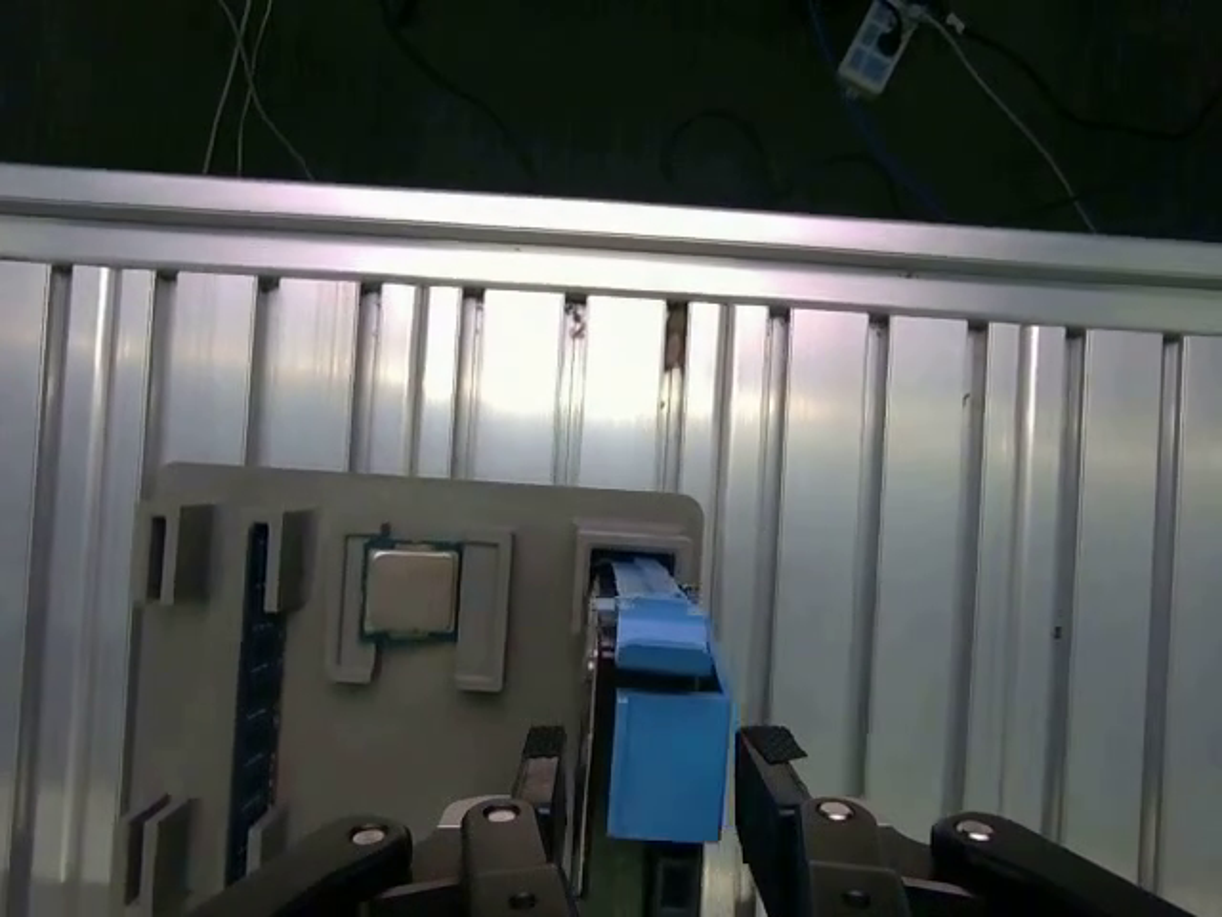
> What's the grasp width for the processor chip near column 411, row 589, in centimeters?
3.3 cm
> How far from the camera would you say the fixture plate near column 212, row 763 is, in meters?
0.282 m
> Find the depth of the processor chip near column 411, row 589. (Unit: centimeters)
27.5 cm
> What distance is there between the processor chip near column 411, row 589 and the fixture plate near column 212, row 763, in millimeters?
102 mm
